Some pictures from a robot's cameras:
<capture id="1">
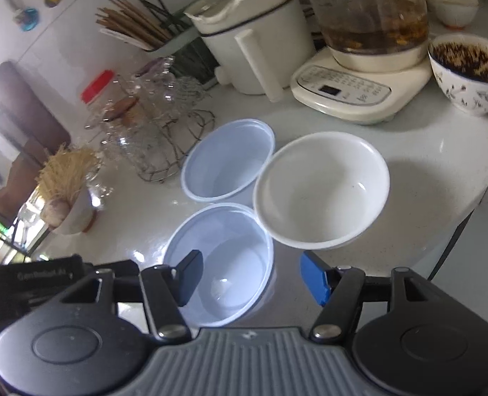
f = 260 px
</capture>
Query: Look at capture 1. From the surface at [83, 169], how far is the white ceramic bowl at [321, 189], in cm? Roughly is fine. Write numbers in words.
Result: thirty-nine centimetres
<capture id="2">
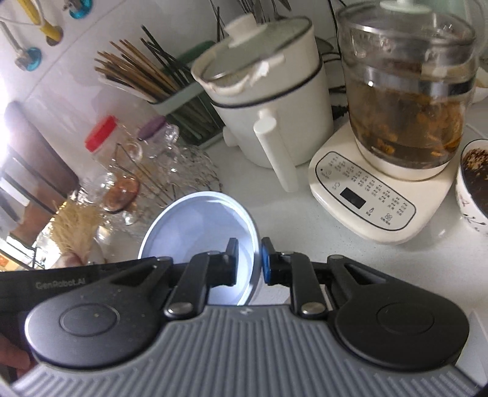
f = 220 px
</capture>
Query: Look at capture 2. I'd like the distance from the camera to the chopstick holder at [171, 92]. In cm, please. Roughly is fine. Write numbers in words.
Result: thirty-seven centimetres
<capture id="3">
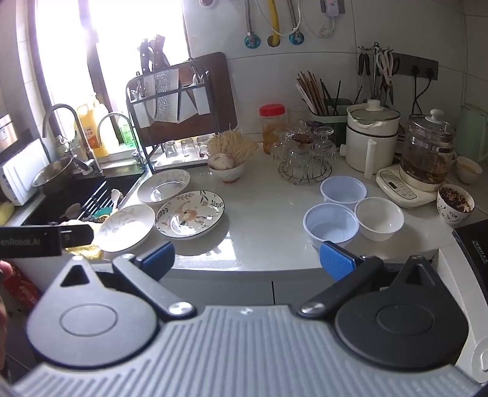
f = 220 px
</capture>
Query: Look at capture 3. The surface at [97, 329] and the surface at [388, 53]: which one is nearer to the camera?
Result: the surface at [97, 329]
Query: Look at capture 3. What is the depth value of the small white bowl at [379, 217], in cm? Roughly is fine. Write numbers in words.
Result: forty-seven centimetres
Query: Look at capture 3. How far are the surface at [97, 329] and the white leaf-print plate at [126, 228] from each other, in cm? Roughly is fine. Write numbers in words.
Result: sixty-one centimetres
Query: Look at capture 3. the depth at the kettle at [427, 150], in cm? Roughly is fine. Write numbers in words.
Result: forty-two centimetres
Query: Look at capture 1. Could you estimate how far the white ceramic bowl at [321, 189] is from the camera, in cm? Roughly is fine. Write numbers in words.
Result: twenty-six centimetres
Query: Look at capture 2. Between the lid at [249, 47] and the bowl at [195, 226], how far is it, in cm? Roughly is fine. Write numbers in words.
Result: twenty centimetres
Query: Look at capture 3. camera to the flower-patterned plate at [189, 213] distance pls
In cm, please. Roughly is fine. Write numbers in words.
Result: fifty-nine centimetres
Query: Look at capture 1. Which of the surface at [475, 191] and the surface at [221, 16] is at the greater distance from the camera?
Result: the surface at [221, 16]
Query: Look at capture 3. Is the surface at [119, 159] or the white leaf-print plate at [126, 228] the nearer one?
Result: the white leaf-print plate at [126, 228]
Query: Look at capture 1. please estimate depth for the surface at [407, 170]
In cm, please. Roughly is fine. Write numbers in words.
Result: twenty-three centimetres
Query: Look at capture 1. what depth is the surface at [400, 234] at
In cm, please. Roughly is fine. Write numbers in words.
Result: twenty centimetres
